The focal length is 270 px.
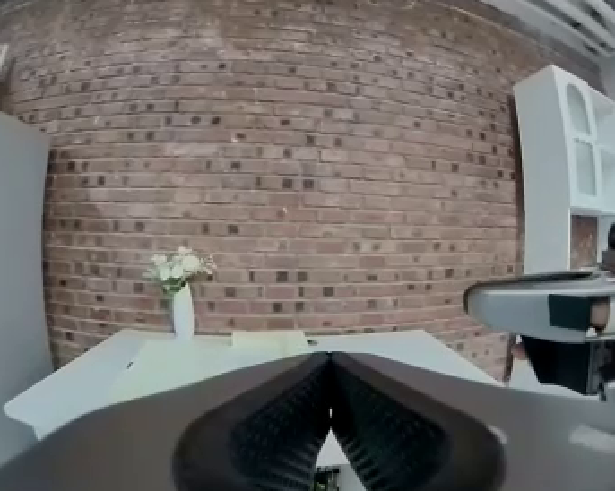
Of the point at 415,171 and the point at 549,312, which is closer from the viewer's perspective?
the point at 549,312

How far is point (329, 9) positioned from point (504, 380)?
2048 millimetres

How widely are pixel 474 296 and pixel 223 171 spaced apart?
969mm

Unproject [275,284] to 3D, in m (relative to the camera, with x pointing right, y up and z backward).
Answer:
(-0.122, -0.145, -1.013)

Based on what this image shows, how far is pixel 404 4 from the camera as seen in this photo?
1.00m

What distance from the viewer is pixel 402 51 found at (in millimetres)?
1015

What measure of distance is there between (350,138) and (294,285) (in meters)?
0.62

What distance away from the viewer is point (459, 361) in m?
0.75

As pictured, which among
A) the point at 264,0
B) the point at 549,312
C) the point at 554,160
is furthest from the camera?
the point at 264,0

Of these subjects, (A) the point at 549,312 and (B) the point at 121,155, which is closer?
(A) the point at 549,312

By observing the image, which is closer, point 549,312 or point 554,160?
point 549,312

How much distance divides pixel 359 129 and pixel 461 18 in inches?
38.79

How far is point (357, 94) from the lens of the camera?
100.5 cm

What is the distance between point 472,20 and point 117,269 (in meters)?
2.12

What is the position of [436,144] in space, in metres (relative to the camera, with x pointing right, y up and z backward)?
(0.562, 0.443, -1.052)

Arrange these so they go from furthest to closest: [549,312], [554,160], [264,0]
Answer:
[264,0], [554,160], [549,312]

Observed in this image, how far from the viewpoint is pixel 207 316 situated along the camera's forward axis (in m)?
0.99

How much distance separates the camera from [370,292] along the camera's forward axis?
1053 millimetres

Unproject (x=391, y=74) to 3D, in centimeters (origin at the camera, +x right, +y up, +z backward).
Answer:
(36.0, 75.3, -101.6)

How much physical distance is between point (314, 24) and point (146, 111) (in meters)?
0.80

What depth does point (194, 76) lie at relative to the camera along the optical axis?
3.062 ft

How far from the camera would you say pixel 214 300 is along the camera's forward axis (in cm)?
99.3

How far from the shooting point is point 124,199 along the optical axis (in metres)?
0.94
